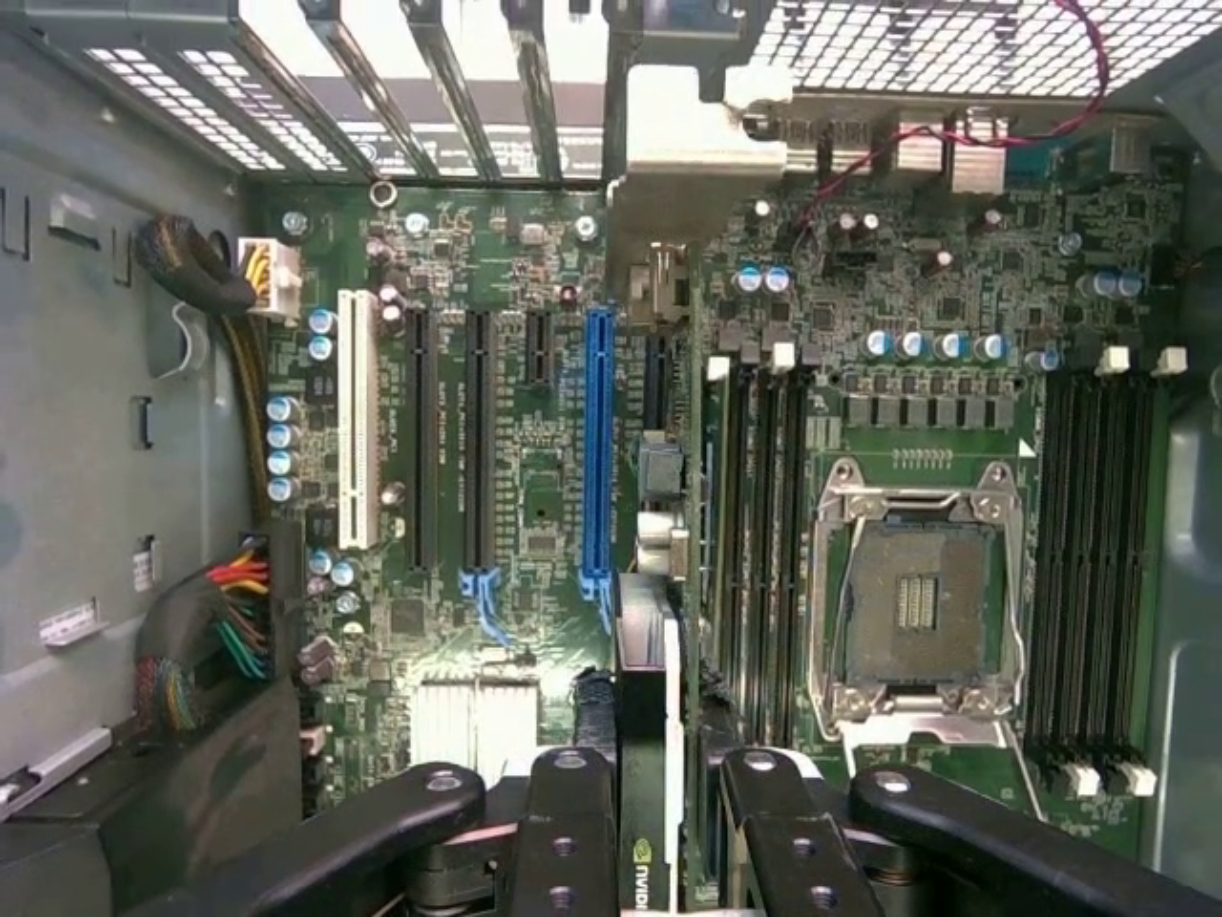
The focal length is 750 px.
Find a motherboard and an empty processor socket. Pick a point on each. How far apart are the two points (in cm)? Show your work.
Motherboard: pixel (537, 533), depth ≈ 26.5 cm
Empty processor socket: pixel (917, 604), depth ≈ 26.9 cm
Difference across the image ≈ 13.8 cm
Depth difference = 26.9 − 26.5 = 0.4 cm
Total distance = √(difference across the image² + depth difference²) = √(13.8² + 0.4²) = 13.8 cm
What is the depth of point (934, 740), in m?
0.265
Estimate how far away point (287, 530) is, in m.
0.253
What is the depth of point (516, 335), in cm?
26.1
